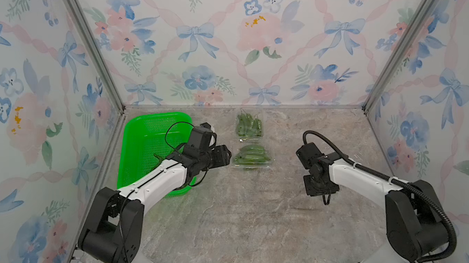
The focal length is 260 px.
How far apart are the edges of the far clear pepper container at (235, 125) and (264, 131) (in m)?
0.128
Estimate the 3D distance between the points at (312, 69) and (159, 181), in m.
0.851
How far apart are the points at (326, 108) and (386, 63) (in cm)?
30.2
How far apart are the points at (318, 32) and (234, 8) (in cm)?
33.3
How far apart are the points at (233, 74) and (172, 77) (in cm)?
26.5
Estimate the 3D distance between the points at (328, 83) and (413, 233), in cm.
82.0
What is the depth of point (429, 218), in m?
0.495
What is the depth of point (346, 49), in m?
1.040
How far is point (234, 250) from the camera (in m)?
0.832
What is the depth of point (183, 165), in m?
0.629
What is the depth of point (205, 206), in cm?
92.6
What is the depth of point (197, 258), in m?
0.816
